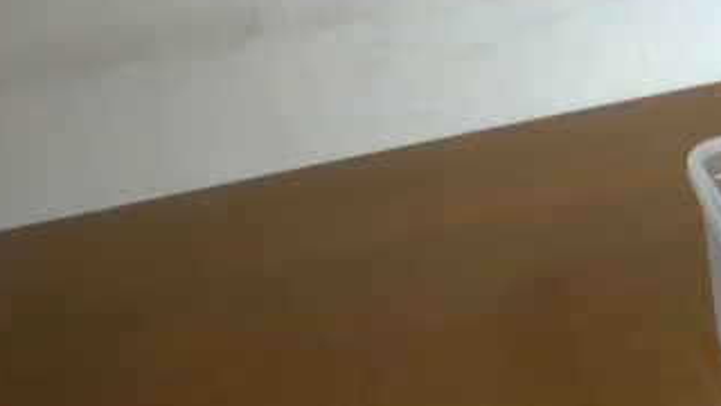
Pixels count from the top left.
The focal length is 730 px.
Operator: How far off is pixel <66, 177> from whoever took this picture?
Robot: 66.3 centimeters
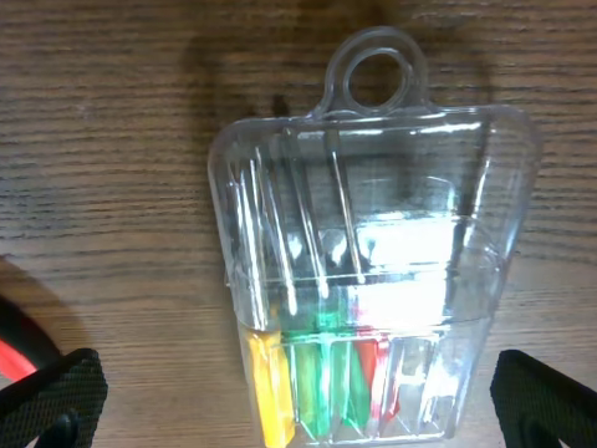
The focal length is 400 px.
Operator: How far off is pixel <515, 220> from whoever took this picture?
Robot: 11.9 centimeters
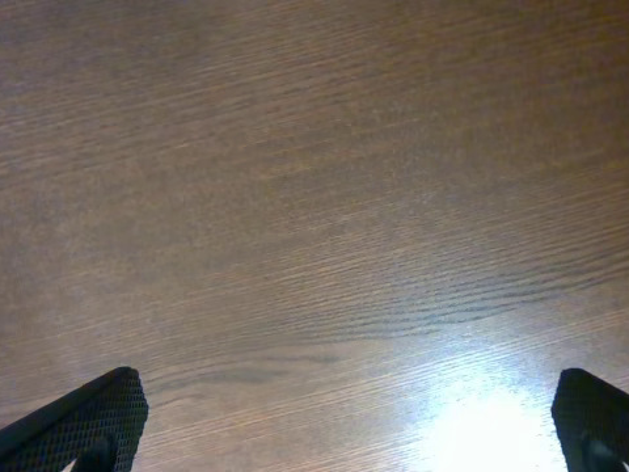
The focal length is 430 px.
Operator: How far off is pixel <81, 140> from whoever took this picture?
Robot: 28.8 centimeters
